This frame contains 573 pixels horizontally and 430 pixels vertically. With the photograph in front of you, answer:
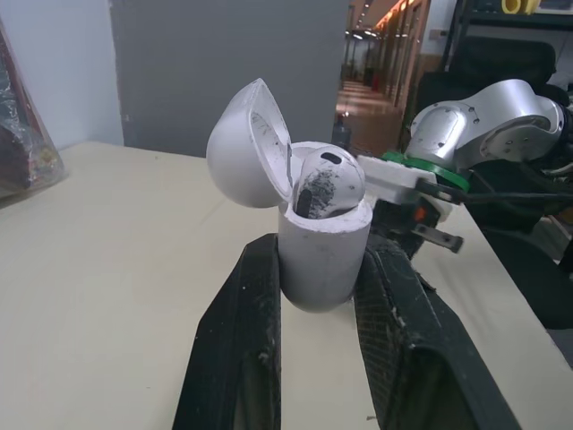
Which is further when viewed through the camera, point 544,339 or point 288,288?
point 544,339

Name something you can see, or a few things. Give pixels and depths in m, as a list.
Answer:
- case (320, 245): 0.072 m

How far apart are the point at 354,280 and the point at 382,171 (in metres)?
0.191

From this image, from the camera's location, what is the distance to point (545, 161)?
1.053ft

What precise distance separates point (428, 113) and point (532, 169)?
0.369 feet

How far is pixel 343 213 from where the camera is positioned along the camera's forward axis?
0.075 meters

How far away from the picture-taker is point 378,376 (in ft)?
0.227

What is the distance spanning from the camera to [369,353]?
73 mm

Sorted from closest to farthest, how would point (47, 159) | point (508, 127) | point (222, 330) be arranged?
point (222, 330) < point (508, 127) < point (47, 159)

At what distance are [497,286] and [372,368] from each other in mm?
344

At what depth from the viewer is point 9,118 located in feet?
1.561

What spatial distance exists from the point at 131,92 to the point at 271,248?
0.859m

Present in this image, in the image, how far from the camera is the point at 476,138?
293 mm

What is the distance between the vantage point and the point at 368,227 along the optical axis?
75mm

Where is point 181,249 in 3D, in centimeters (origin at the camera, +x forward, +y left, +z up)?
(39.2, 11.8, -3.7)

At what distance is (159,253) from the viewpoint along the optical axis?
38.4cm

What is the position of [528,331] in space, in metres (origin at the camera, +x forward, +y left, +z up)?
(0.302, -0.209, -0.100)

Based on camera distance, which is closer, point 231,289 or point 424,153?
point 231,289
